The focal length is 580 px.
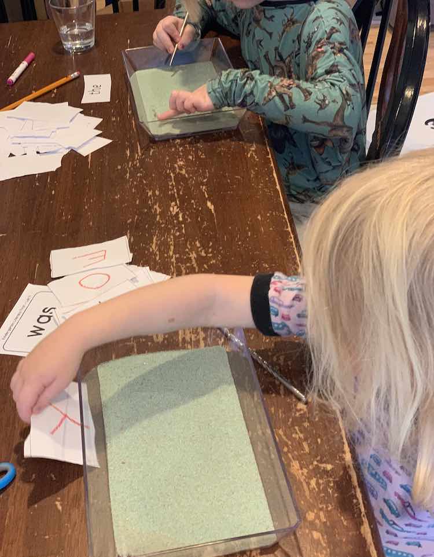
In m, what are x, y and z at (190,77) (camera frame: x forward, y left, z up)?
(1.27, 0.06, 0.44)

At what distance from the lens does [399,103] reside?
3.48 ft

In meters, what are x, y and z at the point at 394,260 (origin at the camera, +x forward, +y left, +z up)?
(0.57, -0.18, 0.02)

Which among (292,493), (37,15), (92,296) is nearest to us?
(292,493)

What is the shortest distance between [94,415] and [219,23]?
1.22 meters

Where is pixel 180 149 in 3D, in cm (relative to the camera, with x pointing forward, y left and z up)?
(110, 7, 25)

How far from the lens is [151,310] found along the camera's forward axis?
2.44 ft

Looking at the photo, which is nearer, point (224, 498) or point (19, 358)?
point (224, 498)

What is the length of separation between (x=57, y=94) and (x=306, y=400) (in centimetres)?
93

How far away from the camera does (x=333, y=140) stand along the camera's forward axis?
127 cm

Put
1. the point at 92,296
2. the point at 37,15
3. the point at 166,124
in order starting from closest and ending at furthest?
the point at 92,296 → the point at 166,124 → the point at 37,15

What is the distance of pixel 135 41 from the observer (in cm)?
146

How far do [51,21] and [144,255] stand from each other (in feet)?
3.20

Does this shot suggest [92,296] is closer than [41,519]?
No

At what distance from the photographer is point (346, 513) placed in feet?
1.91

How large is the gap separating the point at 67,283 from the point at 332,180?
0.74 metres

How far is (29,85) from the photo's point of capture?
1297 mm

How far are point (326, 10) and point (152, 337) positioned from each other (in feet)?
2.80

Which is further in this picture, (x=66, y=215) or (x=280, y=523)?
(x=66, y=215)

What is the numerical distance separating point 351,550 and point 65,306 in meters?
0.49

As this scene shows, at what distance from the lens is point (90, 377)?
0.70 m

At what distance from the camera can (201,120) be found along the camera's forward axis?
3.73 ft

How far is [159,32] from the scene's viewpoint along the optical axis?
4.38 ft
